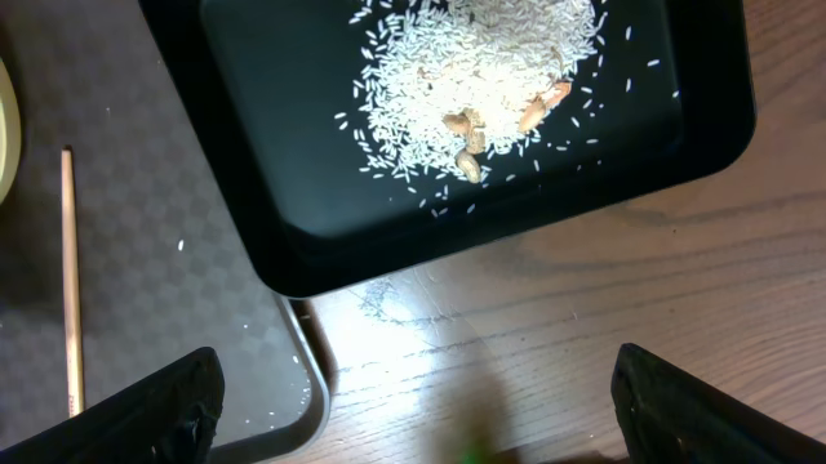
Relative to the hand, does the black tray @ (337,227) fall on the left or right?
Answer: Left.
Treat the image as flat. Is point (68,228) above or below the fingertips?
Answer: Above.
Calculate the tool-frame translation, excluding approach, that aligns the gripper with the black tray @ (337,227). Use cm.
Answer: Left by 4.6 cm; down by 3.6 cm.
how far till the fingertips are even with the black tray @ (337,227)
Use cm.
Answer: 16.7 cm.
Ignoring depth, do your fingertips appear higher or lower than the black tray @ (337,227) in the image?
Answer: Lower.
